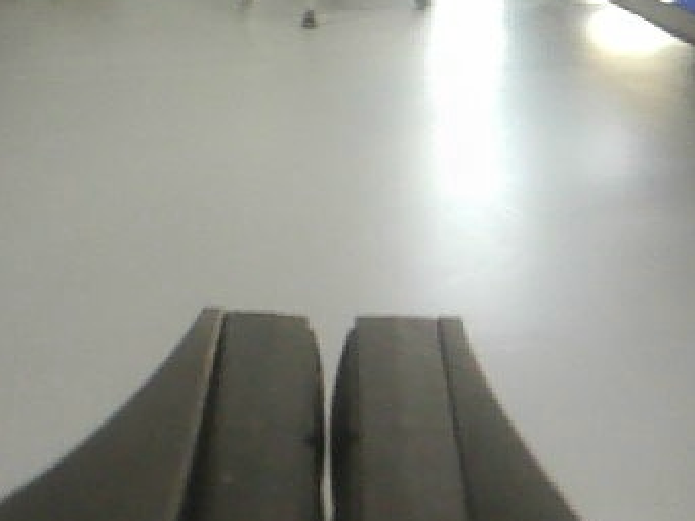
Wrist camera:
Q1. Checking: how far is the point at column 472, row 435 from my camera right now? Give it in meters. Reply in plain English.
A1. The depth is 0.10 m.

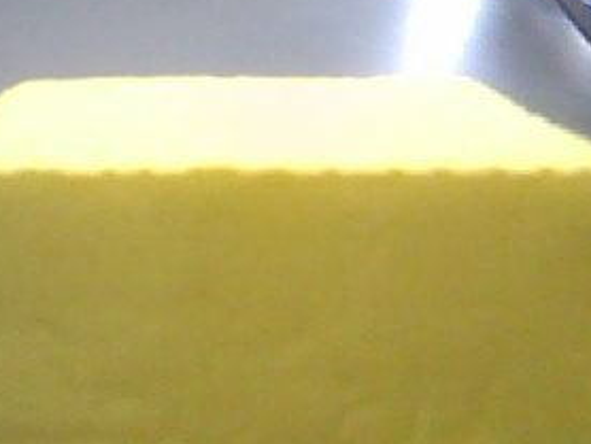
Q2. Checking: how far is the point at column 528, row 268 from my camera right now? Give it in meters. Reply in plain English.
A2. The depth is 0.08 m.

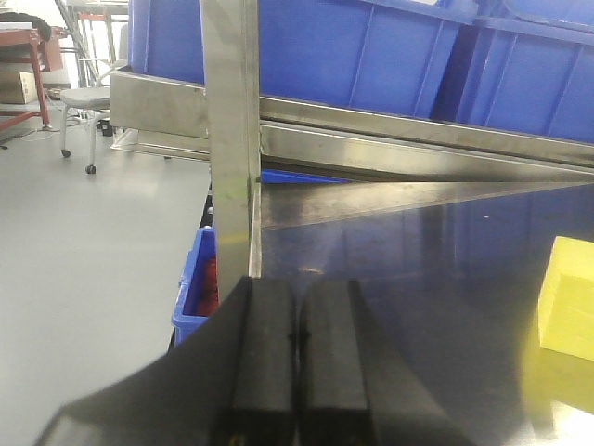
Q3. Checking: how far is the point at column 58, row 385 from my camera right now? Give it in meters. Reply in plain English.
A3. The depth is 1.29 m.

